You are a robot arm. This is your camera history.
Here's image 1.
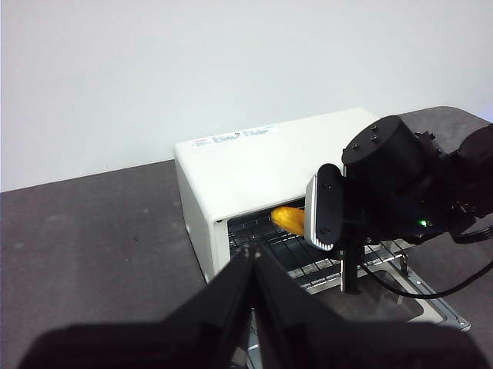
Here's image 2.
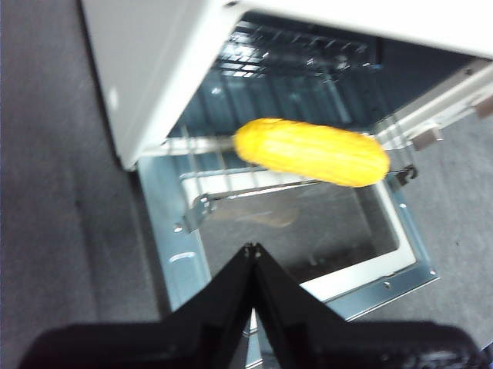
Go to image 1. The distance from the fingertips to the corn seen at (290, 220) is 9.3 inches.
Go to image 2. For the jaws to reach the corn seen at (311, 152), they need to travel 1.7 inches to the right, 0.1 inches up and 5.9 inches forward.
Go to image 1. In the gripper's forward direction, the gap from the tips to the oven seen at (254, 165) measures 14.3 inches.
